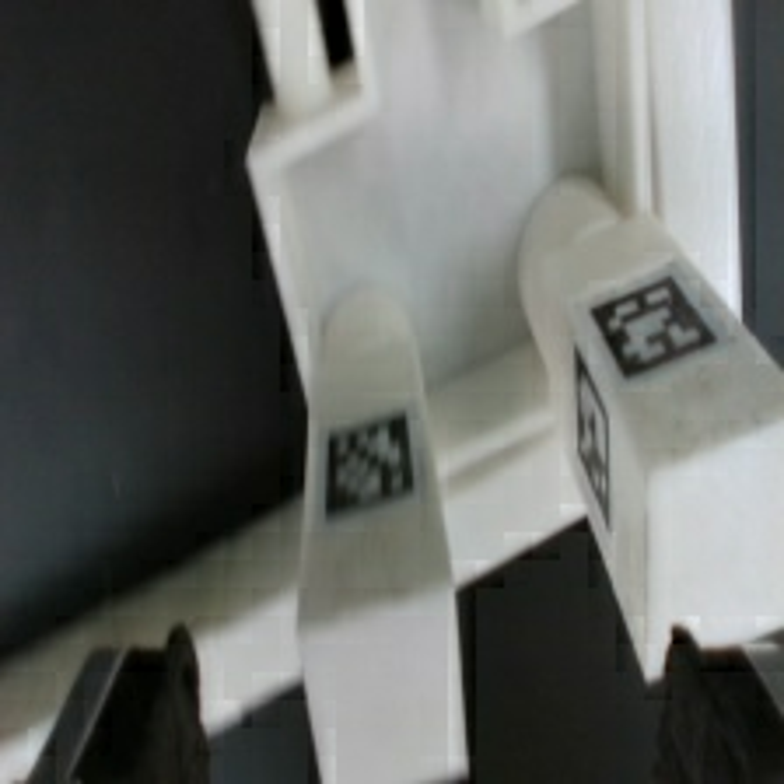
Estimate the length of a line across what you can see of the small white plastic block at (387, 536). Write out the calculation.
Real size ≈ 3.0 cm
Opposite edges: (305, 545), (444, 531)
Size in the image = √((444 − 305)² + (545 − 531)²) = 140 px
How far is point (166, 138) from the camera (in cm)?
16.5
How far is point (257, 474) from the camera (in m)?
0.199
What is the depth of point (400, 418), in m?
0.137
